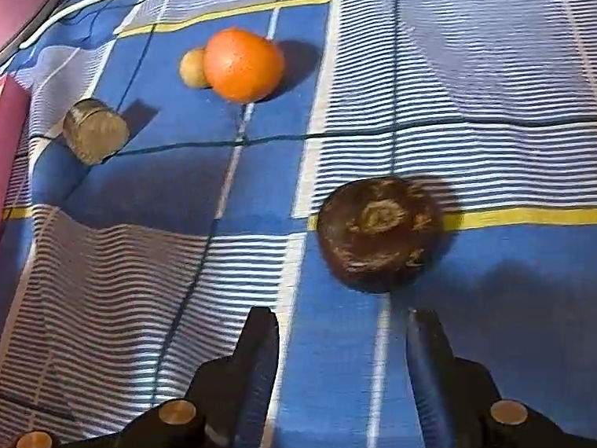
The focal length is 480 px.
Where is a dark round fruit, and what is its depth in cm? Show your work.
Pixel: (380, 233)
Opposite edges: (317, 240), (446, 229)
Span in the image = √((446 − 317)² + (240 − 229)²) = 129 px
Actual span ≈ 4.6 cm
Depth = focal length × actual span ÷ span in the image = 480 × 4.6 ÷ 129 = 17.1 cm
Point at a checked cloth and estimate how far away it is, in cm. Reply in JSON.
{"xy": [510, 52], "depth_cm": 21.9}
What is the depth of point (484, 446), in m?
0.074
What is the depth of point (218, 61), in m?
0.222
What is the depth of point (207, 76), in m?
0.228
